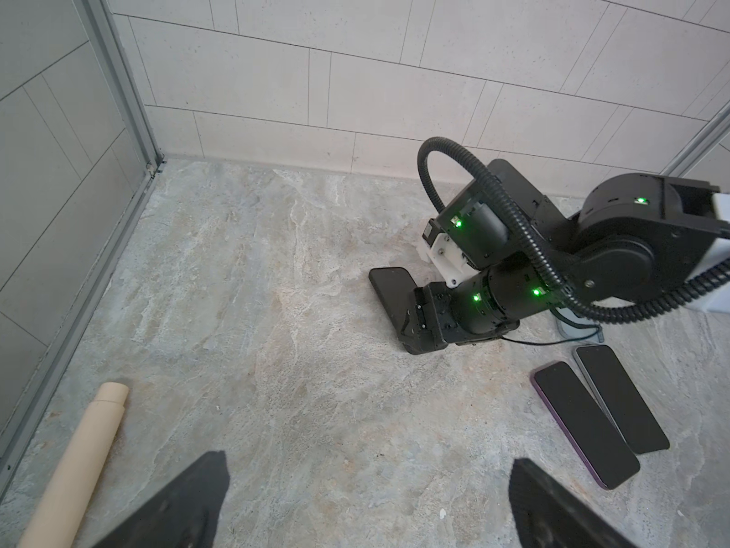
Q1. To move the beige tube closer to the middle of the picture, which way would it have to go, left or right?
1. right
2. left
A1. 1

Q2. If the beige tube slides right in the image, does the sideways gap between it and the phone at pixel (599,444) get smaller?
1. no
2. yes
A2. 2

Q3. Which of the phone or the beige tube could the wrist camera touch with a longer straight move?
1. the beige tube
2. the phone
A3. 2

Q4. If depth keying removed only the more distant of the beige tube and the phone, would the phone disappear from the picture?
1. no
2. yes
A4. 2

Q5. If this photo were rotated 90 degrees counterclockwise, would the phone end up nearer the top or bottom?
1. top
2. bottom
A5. 1

